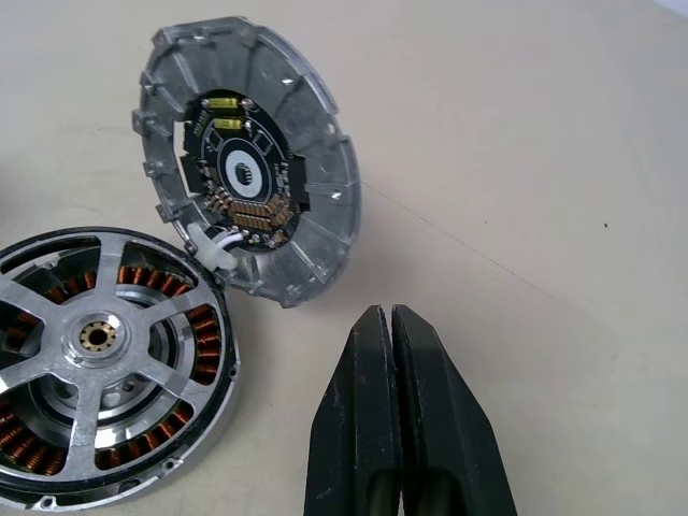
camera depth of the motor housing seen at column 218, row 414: 13.3 cm
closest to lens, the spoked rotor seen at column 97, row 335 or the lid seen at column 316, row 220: the lid
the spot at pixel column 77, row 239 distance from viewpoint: 15.0 cm
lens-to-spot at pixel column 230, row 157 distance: 12.7 cm
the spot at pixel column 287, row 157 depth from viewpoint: 11.5 cm
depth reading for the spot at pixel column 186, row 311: 14.9 cm
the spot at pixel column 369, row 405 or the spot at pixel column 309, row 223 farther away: the spot at pixel column 309, row 223
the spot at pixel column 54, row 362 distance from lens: 13.3 cm
